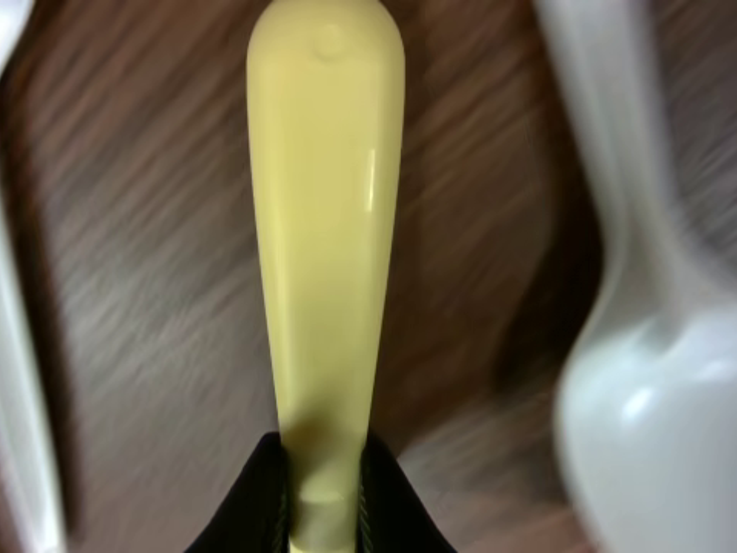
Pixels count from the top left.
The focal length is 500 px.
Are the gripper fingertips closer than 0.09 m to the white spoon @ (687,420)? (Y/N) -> Y.
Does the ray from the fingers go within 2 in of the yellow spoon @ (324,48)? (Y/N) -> N.
